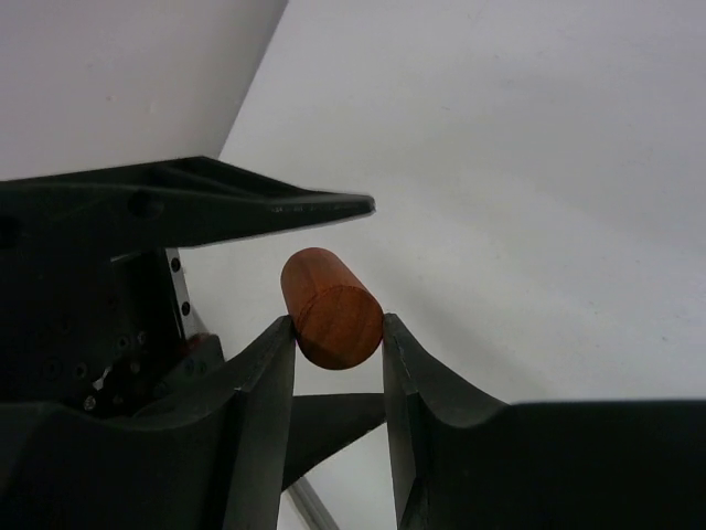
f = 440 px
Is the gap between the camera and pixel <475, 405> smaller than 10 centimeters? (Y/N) Y
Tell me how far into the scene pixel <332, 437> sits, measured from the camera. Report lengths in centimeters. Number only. 17.1
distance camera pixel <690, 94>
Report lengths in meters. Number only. 0.304
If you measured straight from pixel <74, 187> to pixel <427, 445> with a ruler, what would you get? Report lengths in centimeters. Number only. 10.5
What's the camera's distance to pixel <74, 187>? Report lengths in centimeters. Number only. 10.9
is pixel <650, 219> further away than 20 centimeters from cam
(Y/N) Y
